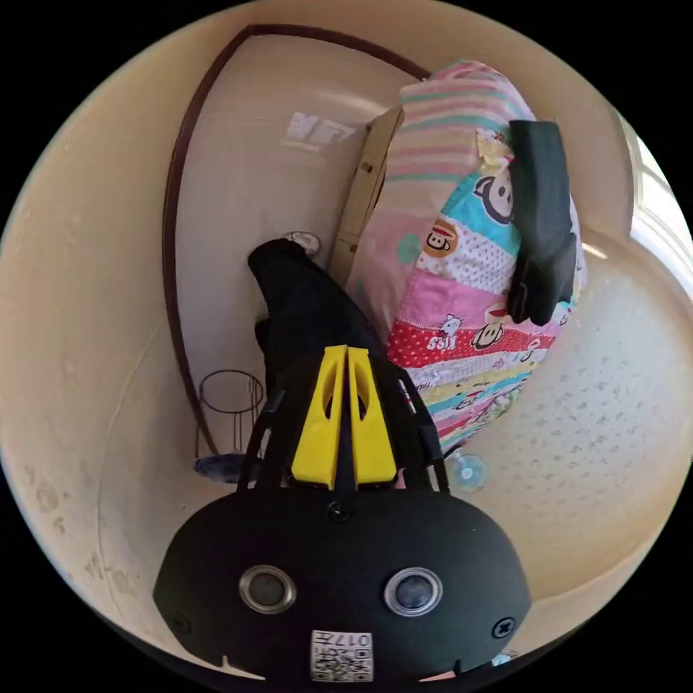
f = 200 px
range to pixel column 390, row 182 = 26.7cm.
